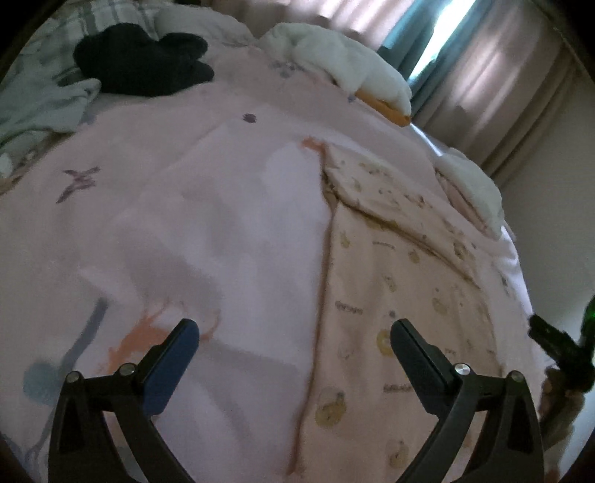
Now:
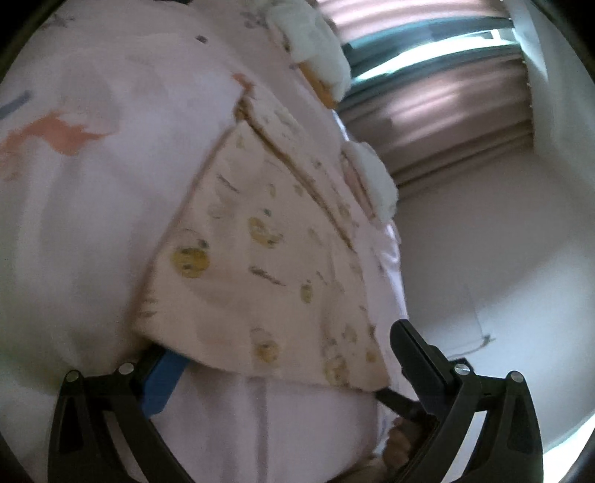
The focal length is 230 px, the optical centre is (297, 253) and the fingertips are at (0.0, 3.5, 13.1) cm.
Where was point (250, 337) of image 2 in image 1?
[385, 454]
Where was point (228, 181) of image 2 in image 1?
[348, 304]
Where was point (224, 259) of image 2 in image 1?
[359, 396]
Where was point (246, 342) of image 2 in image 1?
[381, 460]
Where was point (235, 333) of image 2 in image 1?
[372, 457]
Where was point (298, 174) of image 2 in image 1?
[408, 235]
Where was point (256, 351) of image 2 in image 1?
[388, 463]
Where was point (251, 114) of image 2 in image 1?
[342, 192]
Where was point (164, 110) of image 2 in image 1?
[252, 253]
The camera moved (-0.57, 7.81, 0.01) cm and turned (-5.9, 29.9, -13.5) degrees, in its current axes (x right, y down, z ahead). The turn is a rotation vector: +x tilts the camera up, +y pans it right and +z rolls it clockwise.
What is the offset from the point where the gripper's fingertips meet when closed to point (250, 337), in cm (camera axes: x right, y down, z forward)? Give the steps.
Same point in image 1: (385, 454)
Lens distortion: too large to triangulate
Depth ≈ 12.2 cm
Right of the camera ≈ -2.6 cm
Down from the camera ≈ 4.7 cm
Offset = (right, down, depth) - fingertips = (-2.6, 4.7, 12.2) - (0.0, 3.5, 13.1) = (-2.6, 1.2, -0.9) cm
Between the fingers? maybe
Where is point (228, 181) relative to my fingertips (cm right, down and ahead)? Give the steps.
Same point in image 1: (348, 304)
Lens distortion: too large to triangulate
Depth ≈ 17.4 cm
Right of the camera ≈ -5.6 cm
Down from the camera ≈ -5.9 cm
Offset = (right, down, depth) - fingertips = (-5.6, -5.9, 17.4) - (0.0, 3.5, 13.1) = (-5.6, -9.4, 4.3) cm
Between the fingers? no
